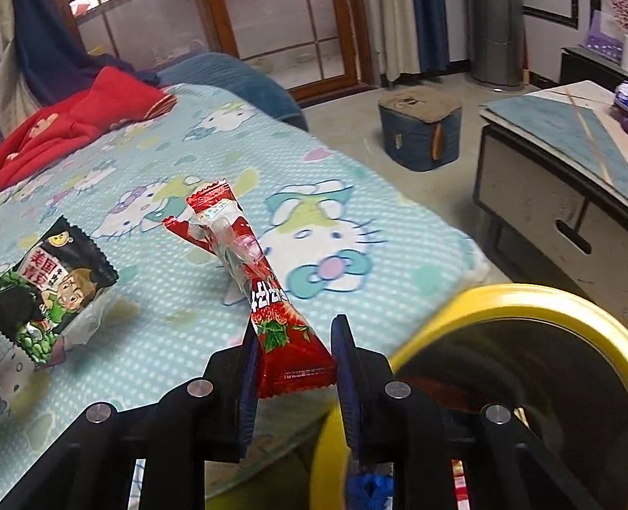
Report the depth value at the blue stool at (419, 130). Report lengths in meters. 1.096
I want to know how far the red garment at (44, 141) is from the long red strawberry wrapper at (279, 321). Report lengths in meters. 0.661
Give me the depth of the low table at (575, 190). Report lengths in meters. 0.492
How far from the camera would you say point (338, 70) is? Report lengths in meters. 1.953
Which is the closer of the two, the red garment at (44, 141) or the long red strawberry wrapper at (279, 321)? long red strawberry wrapper
